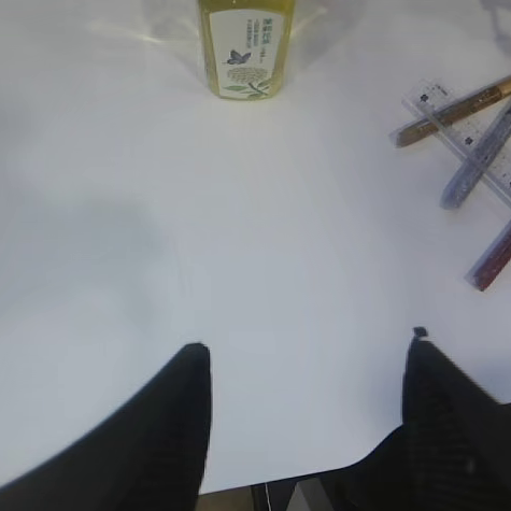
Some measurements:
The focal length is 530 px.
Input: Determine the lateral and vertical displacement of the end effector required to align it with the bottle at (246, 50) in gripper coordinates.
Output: 3.8 centimetres to the left / 6.5 centimetres up
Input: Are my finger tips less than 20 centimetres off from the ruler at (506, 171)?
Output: nope
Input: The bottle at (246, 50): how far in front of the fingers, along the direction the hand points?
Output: roughly 26.5 centimetres
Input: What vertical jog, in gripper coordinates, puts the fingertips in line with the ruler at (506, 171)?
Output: 3.3 centimetres down
